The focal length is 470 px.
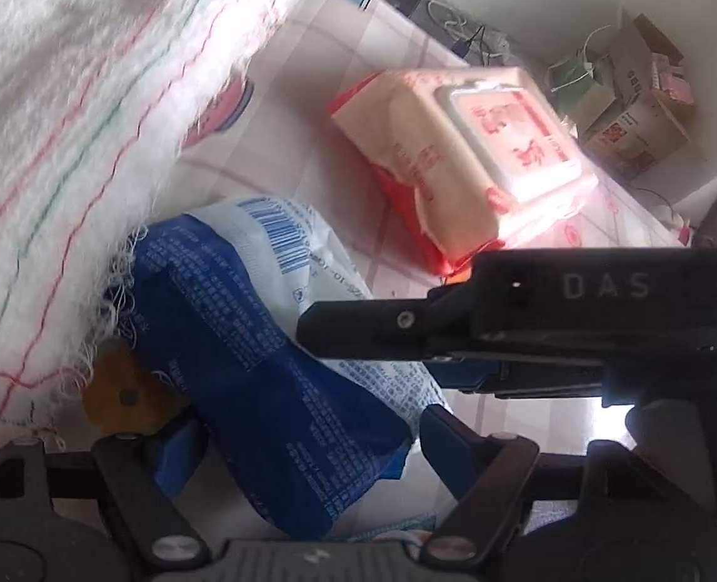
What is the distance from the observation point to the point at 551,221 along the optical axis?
0.919 ft

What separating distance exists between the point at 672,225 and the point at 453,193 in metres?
1.46

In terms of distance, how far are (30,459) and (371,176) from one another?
22.3cm

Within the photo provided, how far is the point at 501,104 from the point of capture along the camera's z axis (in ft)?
0.88

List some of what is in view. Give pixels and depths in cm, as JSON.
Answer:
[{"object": "white blanket", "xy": [17, 177], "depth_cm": 10.6}, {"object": "blue pack", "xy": [261, 351], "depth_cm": 13.9}]

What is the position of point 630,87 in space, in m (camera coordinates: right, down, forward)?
(0.956, -0.705, 1.306)

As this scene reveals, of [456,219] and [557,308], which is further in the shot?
[456,219]

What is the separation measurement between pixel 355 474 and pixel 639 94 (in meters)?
1.65

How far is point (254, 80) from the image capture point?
0.24 m

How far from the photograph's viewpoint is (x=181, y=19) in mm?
172

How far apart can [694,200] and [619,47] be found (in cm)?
60.8

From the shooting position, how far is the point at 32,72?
0.438 feet

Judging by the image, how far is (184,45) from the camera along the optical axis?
0.555 ft

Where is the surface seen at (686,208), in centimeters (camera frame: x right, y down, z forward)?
(117.0, -29.6, 133.6)

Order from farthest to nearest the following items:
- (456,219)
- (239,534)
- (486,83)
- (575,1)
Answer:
(575,1), (486,83), (456,219), (239,534)

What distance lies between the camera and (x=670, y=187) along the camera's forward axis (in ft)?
4.51

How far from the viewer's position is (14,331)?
9.8 cm

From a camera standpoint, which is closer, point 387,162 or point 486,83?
point 387,162
